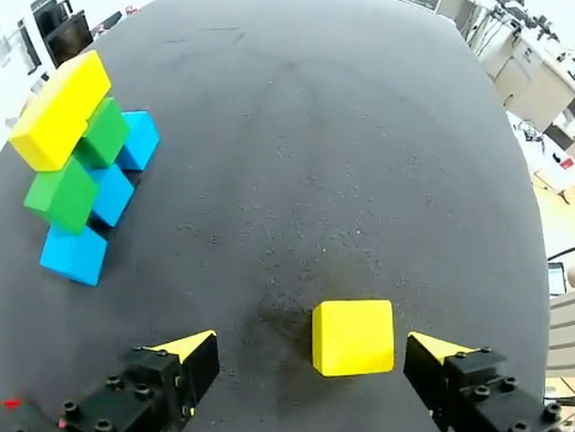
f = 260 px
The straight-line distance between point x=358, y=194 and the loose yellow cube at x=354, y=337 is 9.2 centimetres.
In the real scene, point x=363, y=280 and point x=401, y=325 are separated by 3.3 centimetres, point to point.
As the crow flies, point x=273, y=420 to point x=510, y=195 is 24.8 centimetres.
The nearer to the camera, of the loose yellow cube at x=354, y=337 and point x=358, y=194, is the loose yellow cube at x=354, y=337.
